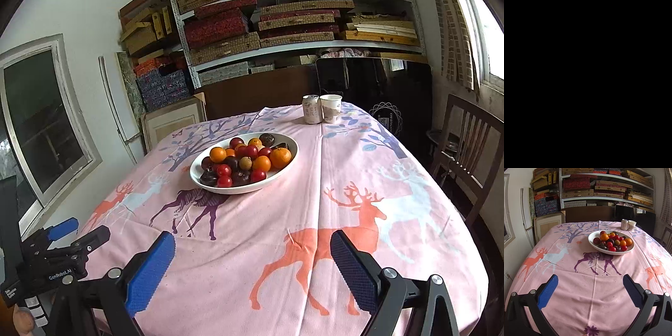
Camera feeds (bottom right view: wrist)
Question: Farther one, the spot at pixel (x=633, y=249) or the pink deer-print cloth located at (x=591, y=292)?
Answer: The spot at pixel (x=633, y=249).

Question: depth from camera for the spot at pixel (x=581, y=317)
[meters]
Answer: ~0.145 meters.

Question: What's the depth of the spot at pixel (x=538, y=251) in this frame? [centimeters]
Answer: ~38.3 centimeters.

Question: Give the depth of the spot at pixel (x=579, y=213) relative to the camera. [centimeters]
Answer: ~126.1 centimeters.

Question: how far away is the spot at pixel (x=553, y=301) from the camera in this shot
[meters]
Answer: ~0.183 meters.

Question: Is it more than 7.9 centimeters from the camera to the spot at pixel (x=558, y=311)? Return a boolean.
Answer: True

